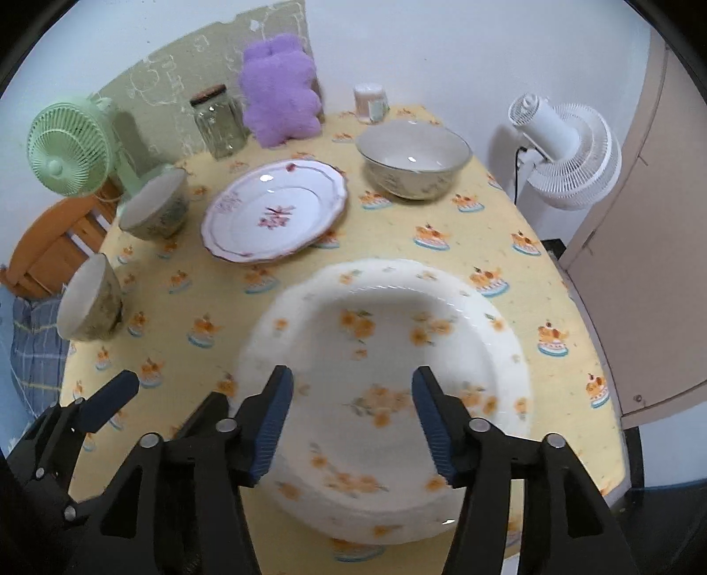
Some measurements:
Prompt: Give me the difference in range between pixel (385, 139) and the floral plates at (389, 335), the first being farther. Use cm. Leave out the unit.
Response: 8.1

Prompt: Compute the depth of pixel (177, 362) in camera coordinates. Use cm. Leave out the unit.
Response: 23.6

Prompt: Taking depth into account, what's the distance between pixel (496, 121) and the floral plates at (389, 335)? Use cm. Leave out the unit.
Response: 67.4

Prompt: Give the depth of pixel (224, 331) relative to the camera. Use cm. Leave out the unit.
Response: 24.7

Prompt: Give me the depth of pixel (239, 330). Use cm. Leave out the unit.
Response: 24.6

